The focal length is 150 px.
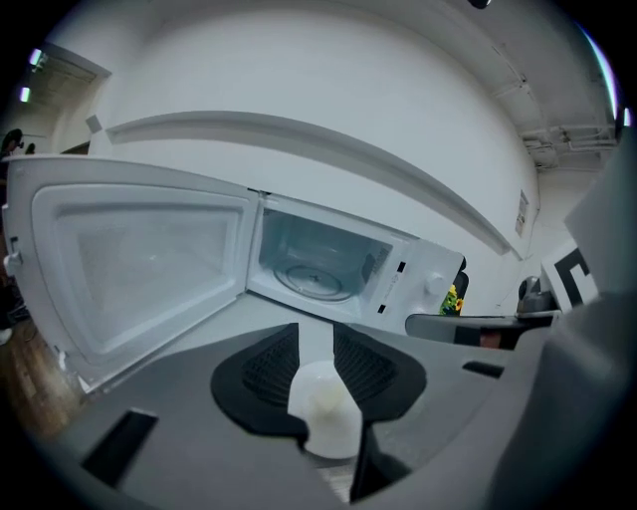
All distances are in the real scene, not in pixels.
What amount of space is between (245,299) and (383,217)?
101.5 centimetres

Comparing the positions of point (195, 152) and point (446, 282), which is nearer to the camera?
point (446, 282)

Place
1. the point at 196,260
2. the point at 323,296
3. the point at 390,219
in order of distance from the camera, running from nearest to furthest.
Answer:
the point at 196,260 → the point at 323,296 → the point at 390,219

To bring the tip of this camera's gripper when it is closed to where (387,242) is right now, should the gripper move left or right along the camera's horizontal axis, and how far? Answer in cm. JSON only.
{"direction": "right", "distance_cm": 12.7}

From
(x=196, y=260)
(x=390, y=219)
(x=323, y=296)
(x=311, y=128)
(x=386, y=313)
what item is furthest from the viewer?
(x=390, y=219)

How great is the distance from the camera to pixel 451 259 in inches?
9.00

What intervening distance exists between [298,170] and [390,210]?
0.703 metres

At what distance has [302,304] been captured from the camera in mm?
338

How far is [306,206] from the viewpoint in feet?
0.936

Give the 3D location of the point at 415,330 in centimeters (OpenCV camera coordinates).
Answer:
(11.8, 9.4, 15.1)

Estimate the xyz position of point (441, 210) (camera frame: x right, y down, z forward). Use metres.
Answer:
(1.029, -0.351, 1.023)

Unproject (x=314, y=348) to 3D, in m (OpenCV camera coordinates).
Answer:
(-0.007, 0.184, 0.261)

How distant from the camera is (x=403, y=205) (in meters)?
1.003

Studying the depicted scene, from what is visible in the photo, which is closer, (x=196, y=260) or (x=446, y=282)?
(x=196, y=260)

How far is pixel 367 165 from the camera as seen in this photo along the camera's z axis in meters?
0.916

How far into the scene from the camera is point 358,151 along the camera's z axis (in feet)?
2.865

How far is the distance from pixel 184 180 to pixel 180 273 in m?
0.129

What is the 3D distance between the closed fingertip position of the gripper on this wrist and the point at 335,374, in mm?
176

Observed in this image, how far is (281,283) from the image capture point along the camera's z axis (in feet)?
1.206

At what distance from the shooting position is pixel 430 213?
1.026 m

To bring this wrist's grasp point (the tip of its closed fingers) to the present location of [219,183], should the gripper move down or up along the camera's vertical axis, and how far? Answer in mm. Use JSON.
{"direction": "up", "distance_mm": 153}

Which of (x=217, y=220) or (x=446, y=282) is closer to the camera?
(x=217, y=220)

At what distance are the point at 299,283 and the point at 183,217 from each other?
0.303m

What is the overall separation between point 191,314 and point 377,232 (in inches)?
14.26

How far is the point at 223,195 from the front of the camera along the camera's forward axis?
0.652 feet

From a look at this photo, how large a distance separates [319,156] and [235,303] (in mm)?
963

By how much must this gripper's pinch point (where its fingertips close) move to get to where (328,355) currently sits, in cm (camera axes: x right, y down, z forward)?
(1.3, 14.1, 14.3)
